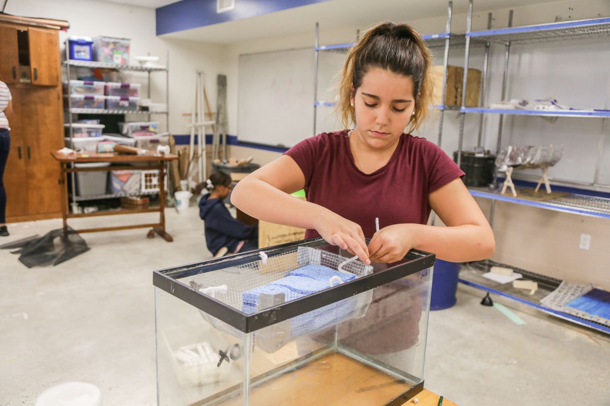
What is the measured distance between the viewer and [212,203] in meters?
4.16

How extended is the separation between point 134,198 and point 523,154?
4649 mm

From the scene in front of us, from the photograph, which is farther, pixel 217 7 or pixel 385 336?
pixel 217 7

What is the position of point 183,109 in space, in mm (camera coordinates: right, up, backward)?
(-1831, 1406, -7160)

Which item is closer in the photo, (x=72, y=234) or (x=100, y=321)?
(x=100, y=321)

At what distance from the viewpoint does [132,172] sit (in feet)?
18.7

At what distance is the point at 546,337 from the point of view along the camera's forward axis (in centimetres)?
308

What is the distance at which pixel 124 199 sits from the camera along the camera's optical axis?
6156 mm

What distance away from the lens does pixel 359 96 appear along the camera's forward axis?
44.6 inches

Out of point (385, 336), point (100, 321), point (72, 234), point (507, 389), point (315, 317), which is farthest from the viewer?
point (72, 234)

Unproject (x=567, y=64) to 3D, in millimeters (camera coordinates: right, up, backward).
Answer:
(1954, 1029, -3531)

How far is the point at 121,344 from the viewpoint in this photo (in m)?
2.84

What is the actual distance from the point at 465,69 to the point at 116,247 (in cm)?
359

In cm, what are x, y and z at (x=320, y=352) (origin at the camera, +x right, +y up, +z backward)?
(3, -32, -102)

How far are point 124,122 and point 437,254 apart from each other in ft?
19.7

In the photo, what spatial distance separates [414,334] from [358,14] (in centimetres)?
403

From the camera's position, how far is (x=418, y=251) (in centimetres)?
104

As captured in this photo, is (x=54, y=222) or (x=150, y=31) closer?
(x=54, y=222)

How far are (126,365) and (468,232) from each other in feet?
7.29

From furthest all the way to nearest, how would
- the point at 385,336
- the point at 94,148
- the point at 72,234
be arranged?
1. the point at 94,148
2. the point at 72,234
3. the point at 385,336

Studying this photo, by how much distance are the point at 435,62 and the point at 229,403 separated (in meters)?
4.15

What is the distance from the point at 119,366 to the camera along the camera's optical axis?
8.54 feet

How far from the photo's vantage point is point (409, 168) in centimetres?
117
